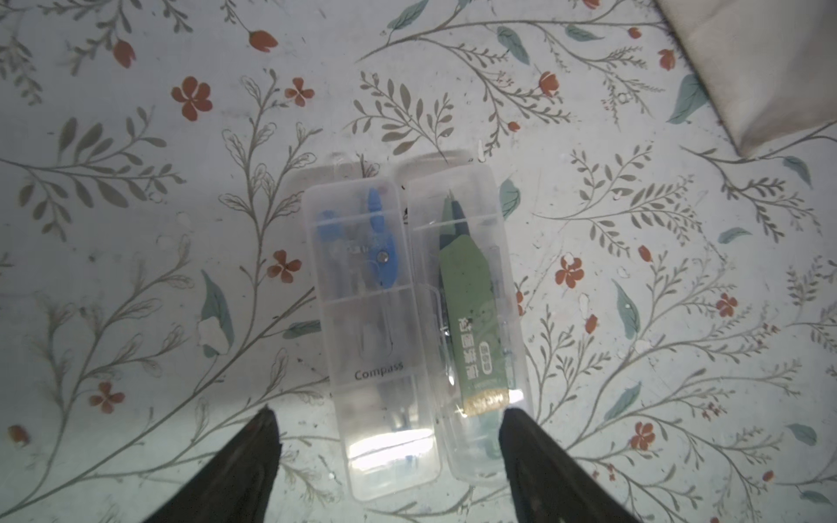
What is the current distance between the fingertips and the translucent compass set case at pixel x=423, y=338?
0.036 metres away.
